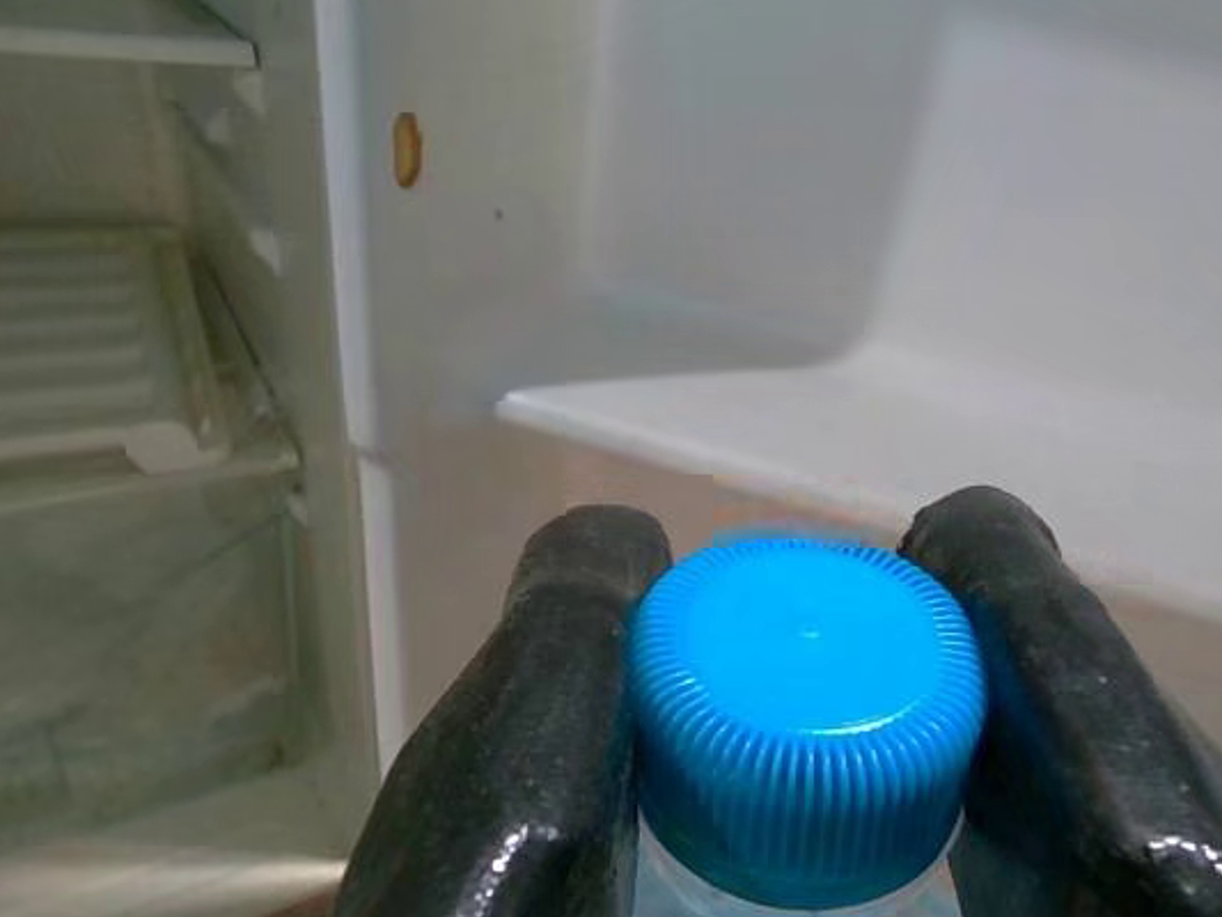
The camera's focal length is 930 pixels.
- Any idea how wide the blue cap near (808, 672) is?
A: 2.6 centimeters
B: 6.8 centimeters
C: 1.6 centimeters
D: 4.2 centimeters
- A
